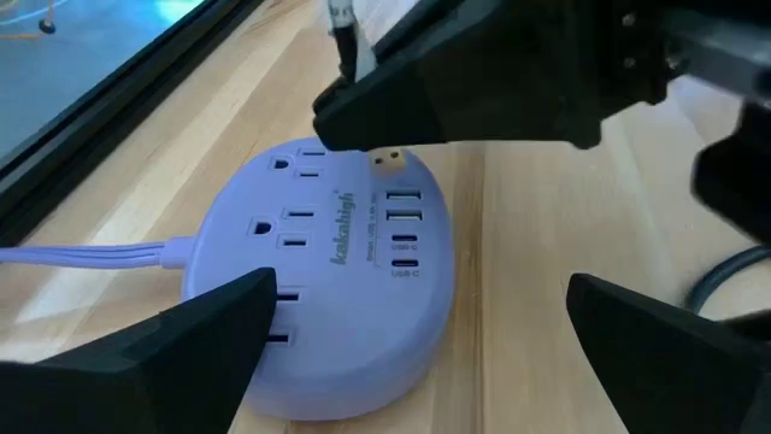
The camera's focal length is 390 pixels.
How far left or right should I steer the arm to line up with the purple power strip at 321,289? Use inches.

left: 1.2

